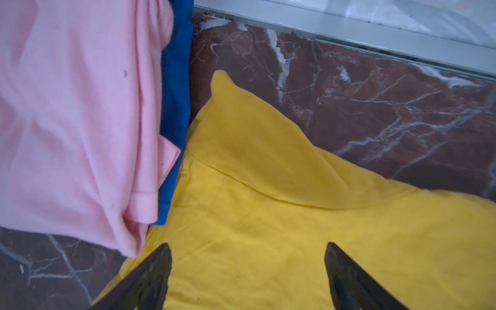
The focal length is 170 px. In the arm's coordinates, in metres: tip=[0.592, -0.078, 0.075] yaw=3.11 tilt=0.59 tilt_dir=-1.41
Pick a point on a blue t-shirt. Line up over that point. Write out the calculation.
Blue t-shirt: pixel (176, 102)
Going straight down, the gripper lands at: (253, 224)
Offset right in the picture ≈ -0.064 m
Offset up in the picture ≈ 0.097 m
Picture right, in the arm's axes = (cos(yaw), sin(yaw)) = (cos(3.11), sin(3.11)) = (-1.000, 0.032)
Picture up, in the arm's axes = (-sin(yaw), cos(yaw)) = (-0.032, -1.000)
Move = offset right × picture right + offset up × picture up = -0.064 × (-1.000, 0.032) + 0.097 × (-0.032, -1.000) = (0.061, -0.099) m
New position = tip + move = (0.592, -0.078) + (0.061, -0.099) = (0.653, -0.177) m
Length of the move = √(0.061² + (-0.099)²) = 0.116 m
Lined up before moving (within 0.02 m)? 0.116 ≥ 0.02, so no
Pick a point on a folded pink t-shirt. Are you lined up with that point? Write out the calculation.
Folded pink t-shirt: pixel (75, 107)
Going straight down, the gripper lands at: (253, 224)
Offset right in the picture ≈ -0.125 m
Offset up in the picture ≈ 0.086 m
Picture right, in the arm's axes = (cos(yaw), sin(yaw)) = (cos(3.11), sin(3.11)) = (-1.000, 0.032)
Picture up, in the arm's axes = (-sin(yaw), cos(yaw)) = (-0.032, -1.000)
Move = offset right × picture right + offset up × picture up = -0.125 × (-1.000, 0.032) + 0.086 × (-0.032, -1.000) = (0.122, -0.090) m
New position = tip + move = (0.592, -0.078) + (0.122, -0.090) = (0.714, -0.168) m
Length of the move = √(0.122² + (-0.090)²) = 0.152 m
Lined up (within 0.02 m)? 0.152 ≥ 0.02, so no
